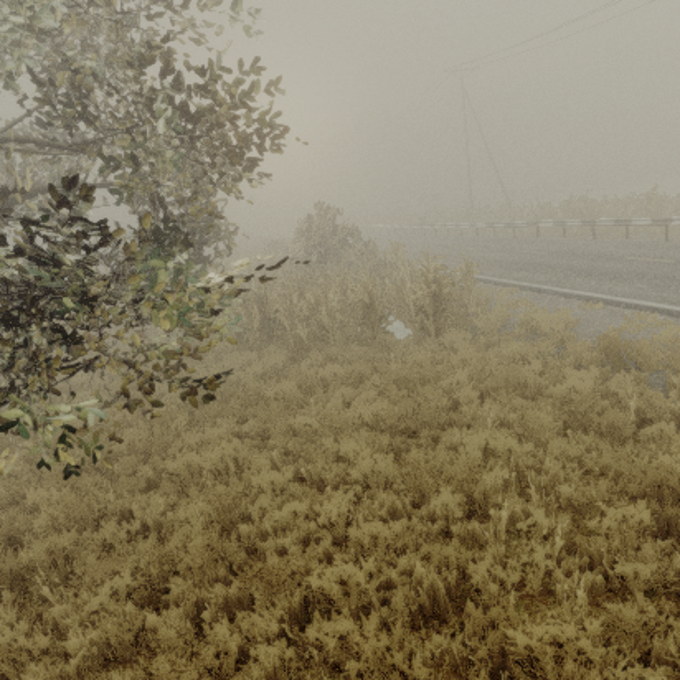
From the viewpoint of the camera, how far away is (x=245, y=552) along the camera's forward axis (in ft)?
20.7

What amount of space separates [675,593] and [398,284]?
12.2 meters

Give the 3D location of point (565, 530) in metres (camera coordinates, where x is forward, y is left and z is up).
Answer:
(5.16, -2.27, -1.92)

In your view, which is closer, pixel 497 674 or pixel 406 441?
pixel 497 674

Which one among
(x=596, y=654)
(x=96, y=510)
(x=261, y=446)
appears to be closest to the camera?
(x=596, y=654)

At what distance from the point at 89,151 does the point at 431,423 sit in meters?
6.11

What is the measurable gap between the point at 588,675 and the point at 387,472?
329 centimetres

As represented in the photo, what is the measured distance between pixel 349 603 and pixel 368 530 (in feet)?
2.53

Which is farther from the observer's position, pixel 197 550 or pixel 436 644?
pixel 197 550

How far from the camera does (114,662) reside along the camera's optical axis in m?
4.98

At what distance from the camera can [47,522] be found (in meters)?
6.94

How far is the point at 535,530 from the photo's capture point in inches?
217

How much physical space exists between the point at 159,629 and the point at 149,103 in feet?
19.4

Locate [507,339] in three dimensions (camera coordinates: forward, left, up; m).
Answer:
(11.90, -3.82, 0.00)

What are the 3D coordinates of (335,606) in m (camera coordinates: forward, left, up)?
(4.88, 0.03, -2.52)

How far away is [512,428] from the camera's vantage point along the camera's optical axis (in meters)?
7.96

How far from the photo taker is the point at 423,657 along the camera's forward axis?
4.28m

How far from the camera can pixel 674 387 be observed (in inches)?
302

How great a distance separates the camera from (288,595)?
4806 mm

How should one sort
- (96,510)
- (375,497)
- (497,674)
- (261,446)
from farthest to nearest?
(261,446), (96,510), (375,497), (497,674)

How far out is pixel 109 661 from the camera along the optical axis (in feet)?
16.5

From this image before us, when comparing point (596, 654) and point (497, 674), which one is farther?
point (497, 674)
